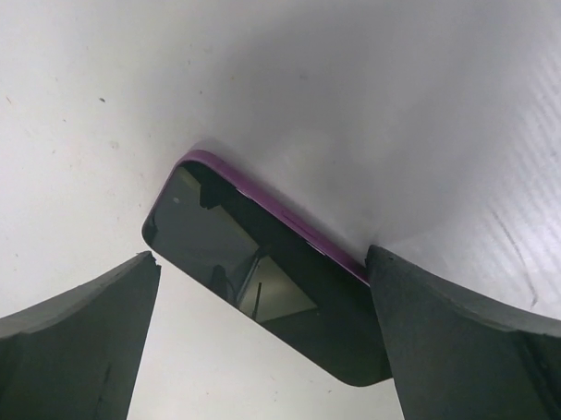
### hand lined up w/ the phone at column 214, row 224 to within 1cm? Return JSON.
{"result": false}

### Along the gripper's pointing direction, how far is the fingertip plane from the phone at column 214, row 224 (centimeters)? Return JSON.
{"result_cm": 1.8}

